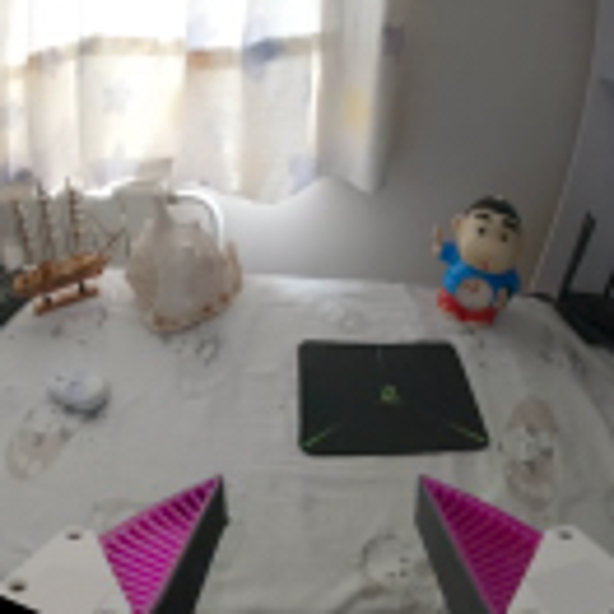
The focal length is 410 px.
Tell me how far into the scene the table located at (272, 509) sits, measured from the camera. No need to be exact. Approximately 394 millimeters.
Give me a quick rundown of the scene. A table with a pale patterned cloth sits by a curtained window, with a few decorative pieces along its back edge. A flat black item with green markings lies right of centre, and a small white mouse is on the left. Two gripper fingers with magenta ribbed pads reach in from the bottom.
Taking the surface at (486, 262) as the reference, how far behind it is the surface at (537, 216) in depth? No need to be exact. Approximately 300 millimeters.
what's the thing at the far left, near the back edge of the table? a wooden model sailing ship
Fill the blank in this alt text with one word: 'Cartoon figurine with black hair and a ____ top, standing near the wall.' Blue
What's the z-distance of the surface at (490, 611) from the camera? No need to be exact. Approximately 64 millimeters.
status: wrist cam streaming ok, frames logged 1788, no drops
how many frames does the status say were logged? 1788 frames
